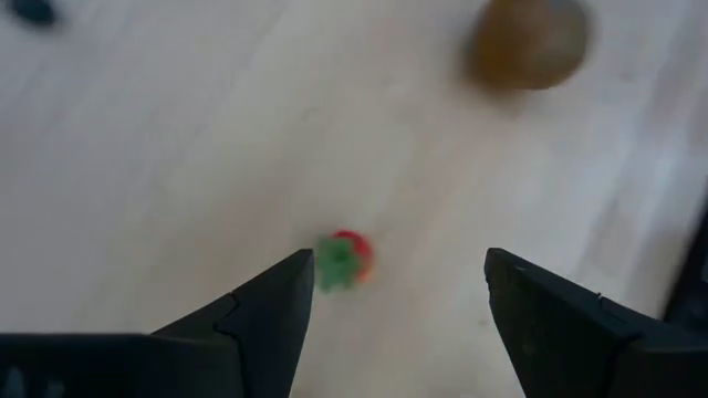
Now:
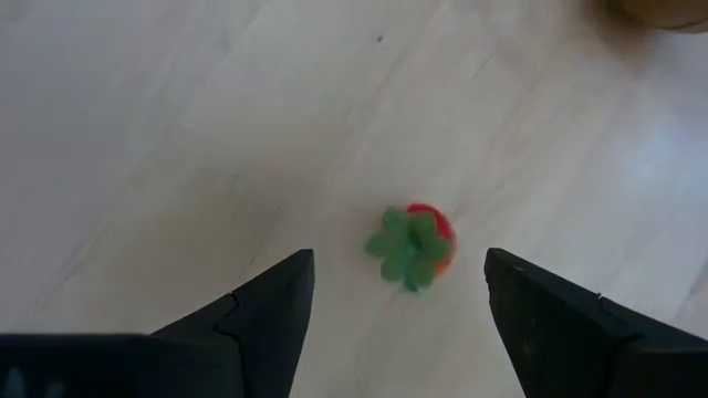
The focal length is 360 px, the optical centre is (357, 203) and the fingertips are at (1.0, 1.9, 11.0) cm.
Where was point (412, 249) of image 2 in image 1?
[338, 264]
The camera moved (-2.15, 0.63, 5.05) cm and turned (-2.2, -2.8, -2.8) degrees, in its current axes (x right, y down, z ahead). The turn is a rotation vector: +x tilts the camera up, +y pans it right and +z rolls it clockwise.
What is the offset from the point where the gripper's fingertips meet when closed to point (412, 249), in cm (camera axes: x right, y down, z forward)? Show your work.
Same point in image 1: (338, 264)
Lens distortion: small
Without the rotation = (338, 264) rotated by (2.2, 2.8, 2.8) degrees = (353, 249)
Disparity in x = 353 - 412 = -59 px
Pixels from centre = 353 - 357 = -4 px
Depth = (focal length * move right - pixels from centre * move ahead) / disparity = (360 * (-2.15) - (-4) * 5.05) / (-59) = (-774 - (-20.2)) / (-59) = -753.8 / (-59) = 12.8 cm
Right of the camera = (x - centre x) * depth / focal length = (412 - 357) * 12.8 / 360 = 2.0 cm
Down from the camera = (y - centre y) * depth / focal length = (249 - 203) * 12.8 / 360 = 1.6 cm
Offset = (right, down, depth) - fingertips = (2.0, 1.6, 12.8) - (1.0, 1.9, 11.0) = (1.0, -0.3, 1.8) cm
If I closed now, would that point be between the fingertips? no
